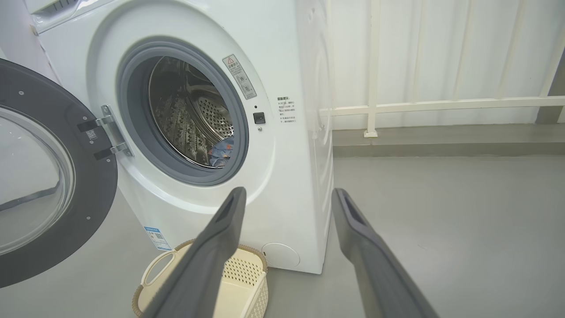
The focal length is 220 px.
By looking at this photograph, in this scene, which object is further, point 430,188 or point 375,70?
point 375,70

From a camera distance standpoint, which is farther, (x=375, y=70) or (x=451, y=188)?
(x=375, y=70)

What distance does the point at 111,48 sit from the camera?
0.439m

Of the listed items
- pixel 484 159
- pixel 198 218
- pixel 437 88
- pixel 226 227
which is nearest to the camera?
pixel 226 227

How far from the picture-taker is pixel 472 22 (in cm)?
94.1

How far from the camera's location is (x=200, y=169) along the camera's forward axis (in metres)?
0.621

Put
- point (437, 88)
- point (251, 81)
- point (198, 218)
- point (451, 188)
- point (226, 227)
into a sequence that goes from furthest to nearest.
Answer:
point (437, 88) → point (451, 188) → point (198, 218) → point (251, 81) → point (226, 227)

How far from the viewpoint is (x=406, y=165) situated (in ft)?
3.481

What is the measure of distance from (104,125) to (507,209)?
1256 mm

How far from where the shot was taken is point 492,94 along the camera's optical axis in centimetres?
105.6

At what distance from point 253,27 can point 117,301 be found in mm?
817

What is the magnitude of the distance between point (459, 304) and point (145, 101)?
3.027ft

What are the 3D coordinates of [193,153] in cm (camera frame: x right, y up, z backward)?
(-32.5, 8.5, -80.1)

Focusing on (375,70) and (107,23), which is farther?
(375,70)

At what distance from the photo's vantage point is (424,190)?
0.878m

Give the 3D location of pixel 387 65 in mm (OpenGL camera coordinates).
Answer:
(575, 599, -1157)

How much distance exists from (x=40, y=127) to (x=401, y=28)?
1423 millimetres

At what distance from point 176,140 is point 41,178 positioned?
38.7 cm

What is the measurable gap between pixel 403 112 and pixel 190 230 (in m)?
1.302

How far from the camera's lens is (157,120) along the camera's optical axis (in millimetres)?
613

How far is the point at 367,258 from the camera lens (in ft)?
0.235

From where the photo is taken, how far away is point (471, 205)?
76.2cm

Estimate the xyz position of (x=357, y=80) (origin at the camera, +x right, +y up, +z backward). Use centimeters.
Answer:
(43.2, 54.5, -122.3)
